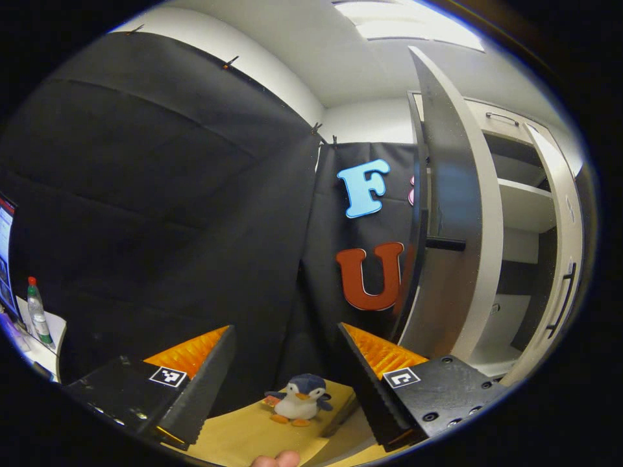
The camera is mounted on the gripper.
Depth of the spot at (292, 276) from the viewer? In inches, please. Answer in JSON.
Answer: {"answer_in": 36.9}
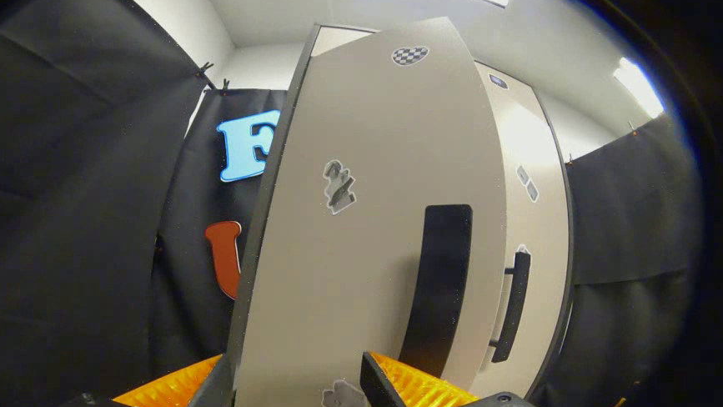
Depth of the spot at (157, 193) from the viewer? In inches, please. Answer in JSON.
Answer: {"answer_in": 28.4}
